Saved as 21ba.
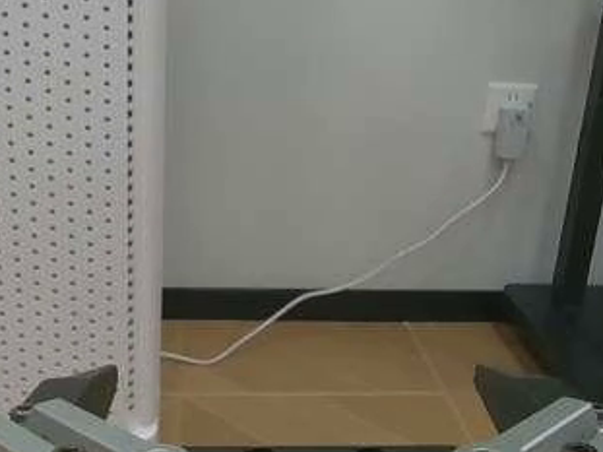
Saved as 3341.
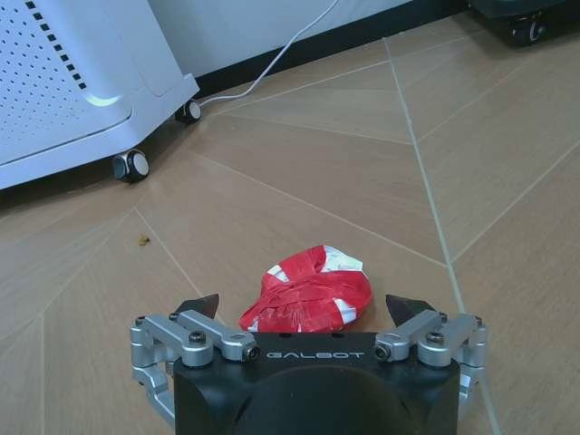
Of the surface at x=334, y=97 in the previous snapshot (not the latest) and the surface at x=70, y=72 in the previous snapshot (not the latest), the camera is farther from the surface at x=334, y=97 in the previous snapshot (not the latest).
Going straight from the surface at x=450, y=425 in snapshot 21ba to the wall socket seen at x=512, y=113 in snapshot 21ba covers 0.51 m.
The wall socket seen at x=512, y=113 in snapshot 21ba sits 1.26 m from the camera.
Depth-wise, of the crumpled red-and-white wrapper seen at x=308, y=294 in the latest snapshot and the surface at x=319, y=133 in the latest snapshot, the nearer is the crumpled red-and-white wrapper seen at x=308, y=294 in the latest snapshot.
